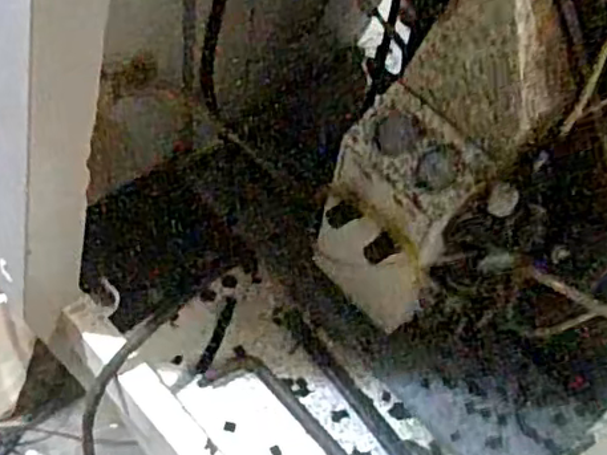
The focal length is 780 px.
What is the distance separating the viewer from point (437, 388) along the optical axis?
105.3cm

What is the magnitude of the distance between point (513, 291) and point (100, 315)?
1.753 feet

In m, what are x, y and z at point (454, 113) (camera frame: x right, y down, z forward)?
(0.172, -0.130, 0.927)

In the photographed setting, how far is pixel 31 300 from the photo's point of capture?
94.3 centimetres

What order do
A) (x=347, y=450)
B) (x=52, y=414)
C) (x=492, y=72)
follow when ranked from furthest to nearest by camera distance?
1. (x=52, y=414)
2. (x=347, y=450)
3. (x=492, y=72)

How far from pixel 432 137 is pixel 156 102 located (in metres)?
0.40

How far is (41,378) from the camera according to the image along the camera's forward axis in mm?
1689

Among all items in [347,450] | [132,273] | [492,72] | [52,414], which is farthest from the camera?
[52,414]

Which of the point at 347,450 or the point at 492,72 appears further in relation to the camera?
the point at 347,450

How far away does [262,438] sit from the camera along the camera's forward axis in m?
1.00

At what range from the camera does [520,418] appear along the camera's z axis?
1033mm

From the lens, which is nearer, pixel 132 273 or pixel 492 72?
pixel 492 72

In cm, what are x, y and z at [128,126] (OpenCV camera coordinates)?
(-25.3, -14.5, 111.3)

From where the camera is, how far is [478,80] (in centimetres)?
90.6

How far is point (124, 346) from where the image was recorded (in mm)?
956

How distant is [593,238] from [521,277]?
0.312 feet

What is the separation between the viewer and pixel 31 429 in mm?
1512

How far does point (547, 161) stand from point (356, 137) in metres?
0.22

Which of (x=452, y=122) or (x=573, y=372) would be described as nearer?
(x=452, y=122)

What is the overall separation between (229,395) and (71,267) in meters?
0.27

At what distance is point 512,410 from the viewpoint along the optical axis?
1.04 m

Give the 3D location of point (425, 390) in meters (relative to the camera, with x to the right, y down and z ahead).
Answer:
(0.164, 0.221, 1.052)

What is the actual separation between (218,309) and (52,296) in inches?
10.71
